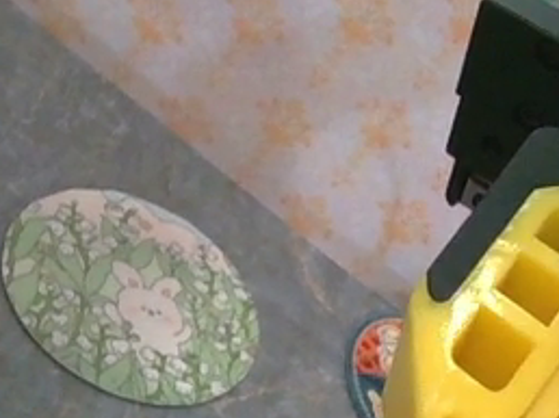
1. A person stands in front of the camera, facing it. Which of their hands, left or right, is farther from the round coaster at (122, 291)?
left
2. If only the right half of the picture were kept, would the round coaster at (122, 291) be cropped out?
yes
